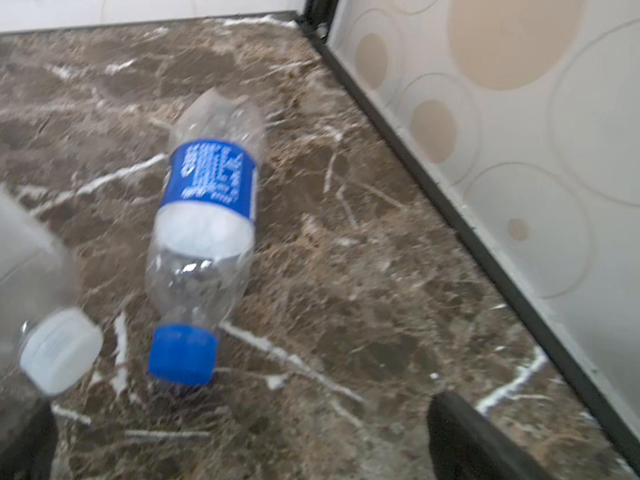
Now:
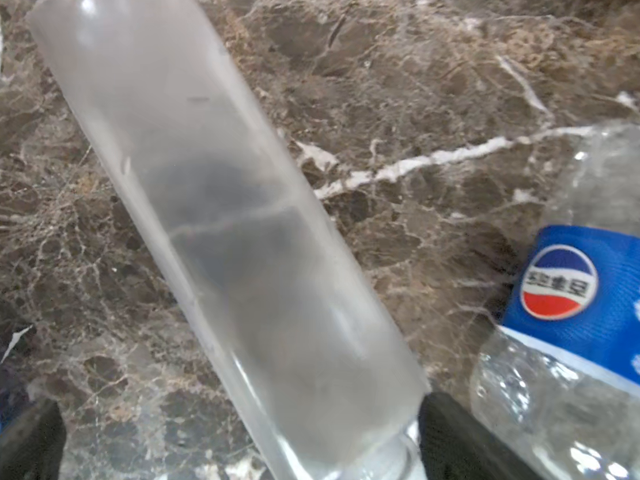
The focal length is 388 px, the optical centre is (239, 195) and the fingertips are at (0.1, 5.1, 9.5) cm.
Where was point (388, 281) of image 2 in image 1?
[92, 249]
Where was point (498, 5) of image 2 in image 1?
[147, 97]
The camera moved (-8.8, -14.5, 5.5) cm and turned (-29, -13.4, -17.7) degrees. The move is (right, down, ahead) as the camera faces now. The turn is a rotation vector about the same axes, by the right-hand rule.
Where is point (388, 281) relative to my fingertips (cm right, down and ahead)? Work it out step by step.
Match in image 1: (92, 249)
Lens distortion: small
With the camera's turn undone = (92, 249) rotated by (29, 13.4, 17.7) degrees = (203, 15)
Disparity in y = 15 − 281 = -266 px
Pixels from centre = 15 − 195 = -180 px
Depth = (focal length × move down − pixels from centre × move ahead) / disparity = (388 × (-14.5) − (-180) × 5.5) / (-266) = (-5626 − (-990)) / (-266) = -4636 / (-266) = 17.4 cm
Right of the camera ≈ 6.7 cm
Down from the camera ≈ 3.6 cm
From the fingertips = (right, down, depth) − fingertips = (6.7, 3.6, 17.4) − (0.1, 5.1, 9.5) = (6.6, -1.5, 7.9) cm
Would closing now pinch that exact spot? no
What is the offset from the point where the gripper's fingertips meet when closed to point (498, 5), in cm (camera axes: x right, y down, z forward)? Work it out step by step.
Match in image 1: (147, 97)
Lens distortion: small
With the camera's turn undone = (147, 97) rotated by (29, 13.4, 17.7) degrees = (307, -180)
Disparity in x = 307 − 498 = -191 px
Pixels from centre = 307 − 239 = 68 px
Depth = (focal length × move right − pixels from centre × move ahead) / disparity = (388 × (-8.8) − 68 × 5.5) / (-191) = (-3414.4 − 374) / (-191) = -3788.4 / (-191) = 19.8 cm
Right of the camera ≈ 13.3 cm
Down from the camera ≈ -9.1 cm
From the fingertips = (right, down, depth) − fingertips = (13.3, -9.1, 19.8) − (0.1, 5.1, 9.5) = (13.2, -14.2, 10.3) cm
Would closing now pinch that exact spot? no
